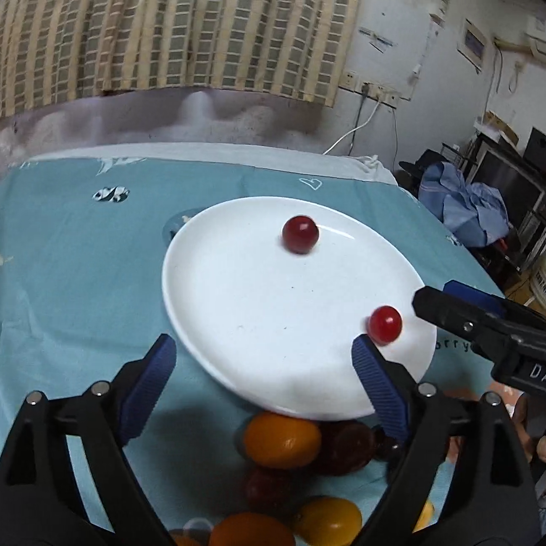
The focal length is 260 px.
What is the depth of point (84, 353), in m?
0.15
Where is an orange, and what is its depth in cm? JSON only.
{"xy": [280, 442], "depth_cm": 11.2}
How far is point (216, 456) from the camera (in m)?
0.13
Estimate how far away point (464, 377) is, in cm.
18.7
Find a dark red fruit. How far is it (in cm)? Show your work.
Position in the image: (301, 232)
Edge pixels: (300, 215), (300, 253)
Size in the image = 253 − 215 = 38 px
Physical size ≈ 4.0 cm
Depth = focal length × physical size ÷ size in the image = 260 × 4.0 ÷ 38 = 27.4 cm
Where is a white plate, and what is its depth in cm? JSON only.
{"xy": [271, 319], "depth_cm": 21.2}
